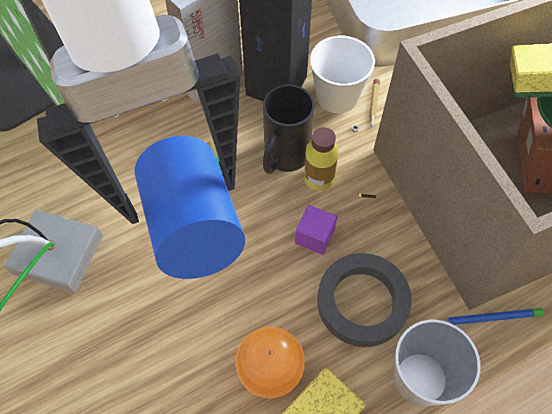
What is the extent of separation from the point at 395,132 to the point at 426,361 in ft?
0.943

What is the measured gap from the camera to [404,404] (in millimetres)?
715

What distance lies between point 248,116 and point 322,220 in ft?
0.725

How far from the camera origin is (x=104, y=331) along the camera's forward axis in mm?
757

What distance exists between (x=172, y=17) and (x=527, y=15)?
496mm

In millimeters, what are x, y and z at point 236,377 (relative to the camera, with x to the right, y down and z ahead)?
(-47, 203, 731)

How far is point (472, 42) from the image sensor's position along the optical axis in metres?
0.725

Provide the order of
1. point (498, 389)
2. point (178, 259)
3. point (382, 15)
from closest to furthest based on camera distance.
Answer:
point (178, 259)
point (382, 15)
point (498, 389)

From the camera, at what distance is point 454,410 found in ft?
4.445

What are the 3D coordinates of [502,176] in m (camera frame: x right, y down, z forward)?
(0.223, -0.030, 0.605)

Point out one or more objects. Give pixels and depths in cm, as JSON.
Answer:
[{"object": "mug", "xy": [286, 136], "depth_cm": 78.9}]

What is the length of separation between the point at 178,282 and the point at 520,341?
0.432 meters

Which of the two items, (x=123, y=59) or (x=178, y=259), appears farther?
(x=178, y=259)

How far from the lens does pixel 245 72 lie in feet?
2.888

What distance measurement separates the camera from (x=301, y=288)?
30.84 inches

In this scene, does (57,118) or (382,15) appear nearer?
(57,118)

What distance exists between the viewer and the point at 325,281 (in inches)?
30.00

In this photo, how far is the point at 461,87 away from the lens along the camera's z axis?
0.805 m
